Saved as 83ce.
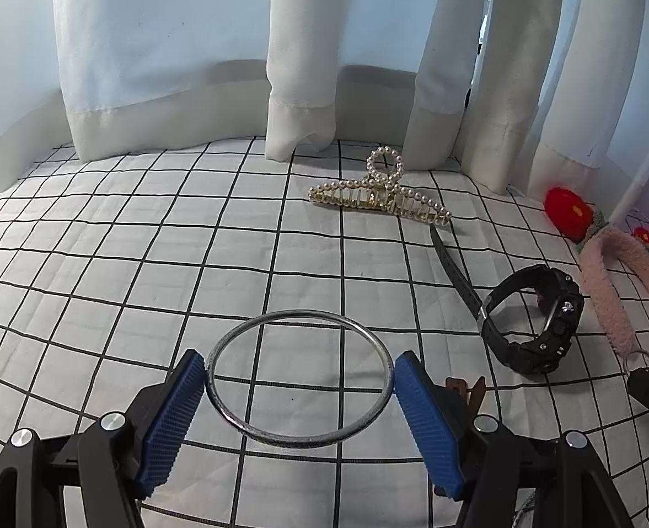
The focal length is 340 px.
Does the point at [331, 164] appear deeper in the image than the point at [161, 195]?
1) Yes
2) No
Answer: 1
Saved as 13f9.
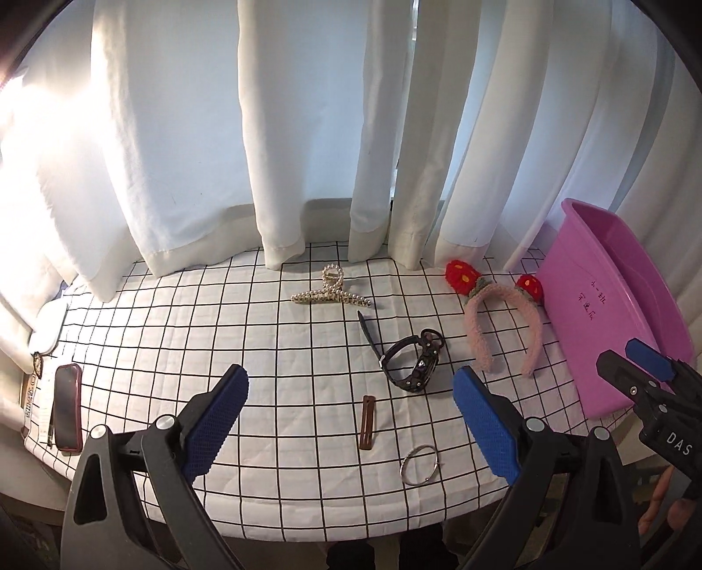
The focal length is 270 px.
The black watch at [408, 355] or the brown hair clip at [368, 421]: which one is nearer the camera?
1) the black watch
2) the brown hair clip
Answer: 2
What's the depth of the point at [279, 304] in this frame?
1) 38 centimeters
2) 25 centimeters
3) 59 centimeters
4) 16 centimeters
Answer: 1
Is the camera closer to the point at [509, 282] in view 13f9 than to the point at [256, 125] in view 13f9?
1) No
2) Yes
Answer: 1
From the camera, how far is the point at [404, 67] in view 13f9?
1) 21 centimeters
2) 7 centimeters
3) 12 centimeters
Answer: 1
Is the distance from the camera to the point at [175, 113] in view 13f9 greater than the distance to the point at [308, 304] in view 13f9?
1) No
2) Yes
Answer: 1
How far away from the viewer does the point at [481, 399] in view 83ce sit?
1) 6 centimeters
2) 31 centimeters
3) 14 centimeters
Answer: 3
